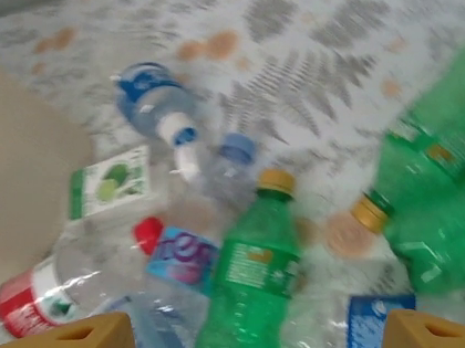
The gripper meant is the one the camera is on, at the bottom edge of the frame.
Work out how far left or right the upright-lying green bottle is from the claw. I need it in cm. -> 0.5 cm to the left
What is the forward (approach-axis) distance from the jaw tips to the upright-lying green bottle, in cm? -> 16.4 cm
